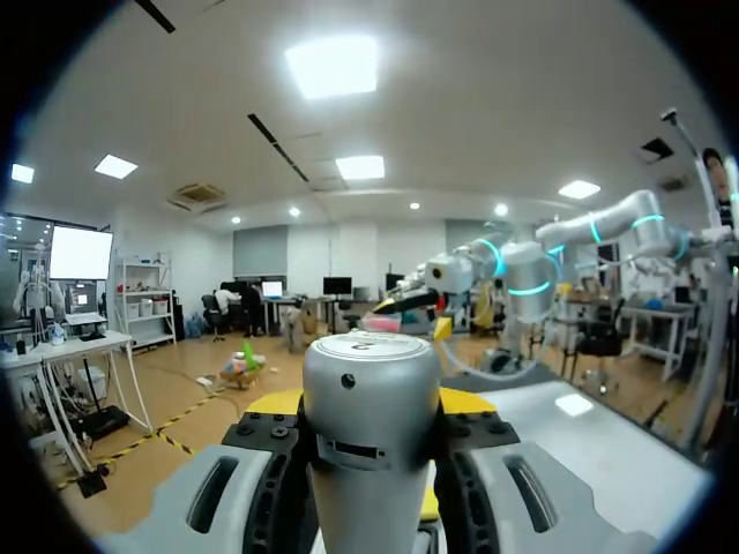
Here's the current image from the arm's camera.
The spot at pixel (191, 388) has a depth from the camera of 1.86 m.
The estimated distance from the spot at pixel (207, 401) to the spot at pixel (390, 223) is 4.39 m.
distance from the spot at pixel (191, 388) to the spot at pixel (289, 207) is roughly 3.45 m
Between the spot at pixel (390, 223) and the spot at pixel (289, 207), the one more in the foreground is the spot at pixel (289, 207).
